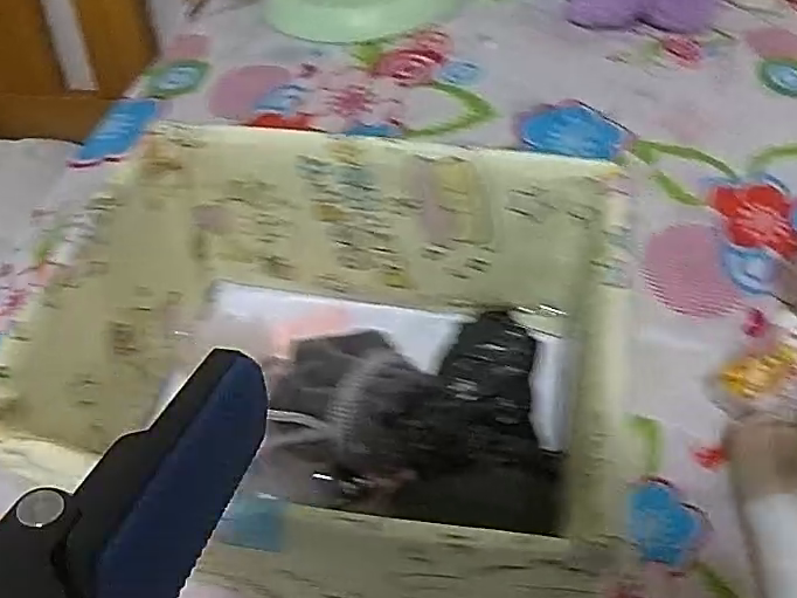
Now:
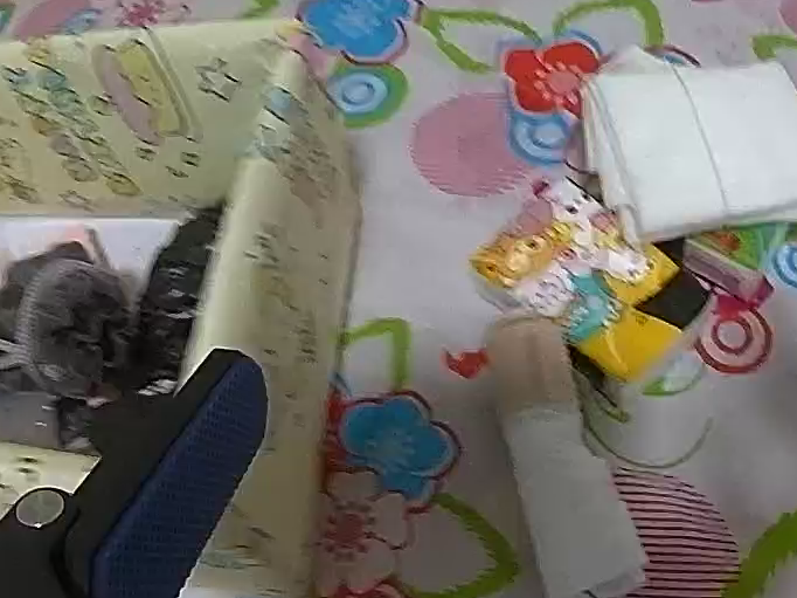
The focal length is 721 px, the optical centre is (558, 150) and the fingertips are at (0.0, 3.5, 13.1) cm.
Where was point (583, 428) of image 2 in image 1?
out of view
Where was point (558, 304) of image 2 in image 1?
[793, 413]
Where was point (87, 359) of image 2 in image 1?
[402, 440]
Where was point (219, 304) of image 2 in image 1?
[616, 414]
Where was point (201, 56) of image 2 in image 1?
[517, 181]
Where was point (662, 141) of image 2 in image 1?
out of view
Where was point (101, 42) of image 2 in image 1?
[417, 152]
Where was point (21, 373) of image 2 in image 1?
[322, 447]
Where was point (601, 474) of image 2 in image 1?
out of view
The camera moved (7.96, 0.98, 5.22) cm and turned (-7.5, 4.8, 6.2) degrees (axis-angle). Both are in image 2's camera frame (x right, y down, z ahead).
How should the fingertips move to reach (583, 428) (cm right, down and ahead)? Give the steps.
Match in image 1: out of view, so can't triangulate
Estimated depth: about 20.5 cm
Right of the camera: about 0.7 cm
Down from the camera: about 8.3 cm
From the fingertips = (right, down, depth) - fingertips = (0.7, 8.3, 20.5) - (0.0, 3.5, 13.1) = (0.7, 4.8, 7.4) cm
Between the fingers? no
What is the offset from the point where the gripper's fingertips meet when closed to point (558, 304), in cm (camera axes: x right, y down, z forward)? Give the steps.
Match in image 1: (793, 413)
Lens distortion: too large to triangulate
Estimated depth: about 23.3 cm
Right of the camera = (x - centre x) * depth / focal length = (558 - 558) * 23.3 / 721 = 0.0 cm
Down from the camera = (y - centre y) * depth / focal length = (304 - 150) * 23.3 / 721 = 5.0 cm
From the fingertips = (right, down, depth) - fingertips = (0.0, 5.0, 23.3) - (0.0, 3.5, 13.1) = (0.0, 1.5, 10.2) cm
Between the fingers? no
